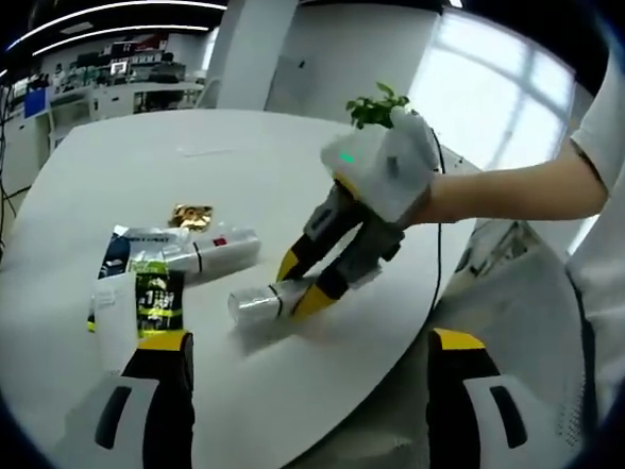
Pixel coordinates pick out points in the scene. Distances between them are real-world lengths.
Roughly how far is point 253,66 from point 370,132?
3.011 meters

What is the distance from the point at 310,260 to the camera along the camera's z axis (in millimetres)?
233

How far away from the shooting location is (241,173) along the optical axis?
46.3 cm

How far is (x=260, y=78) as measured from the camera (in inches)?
94.58

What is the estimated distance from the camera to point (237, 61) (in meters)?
2.021

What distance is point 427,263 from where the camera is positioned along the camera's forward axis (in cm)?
40.9

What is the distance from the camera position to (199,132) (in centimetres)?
61.6

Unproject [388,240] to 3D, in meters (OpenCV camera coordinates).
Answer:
(0.064, 0.005, 0.184)

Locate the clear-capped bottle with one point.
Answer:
(258, 303)

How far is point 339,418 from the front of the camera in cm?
15.9

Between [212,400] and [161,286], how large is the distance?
0.133 metres

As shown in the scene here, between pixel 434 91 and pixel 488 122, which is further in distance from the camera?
pixel 434 91

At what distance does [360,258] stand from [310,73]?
3.446 metres

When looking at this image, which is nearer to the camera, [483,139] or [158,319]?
[158,319]

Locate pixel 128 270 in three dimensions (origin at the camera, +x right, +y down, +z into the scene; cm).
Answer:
(-21.5, 4.3, 19.6)

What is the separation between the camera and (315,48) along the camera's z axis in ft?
8.172

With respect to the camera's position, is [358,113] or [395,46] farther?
[395,46]

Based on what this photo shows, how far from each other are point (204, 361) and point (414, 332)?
0.257 m
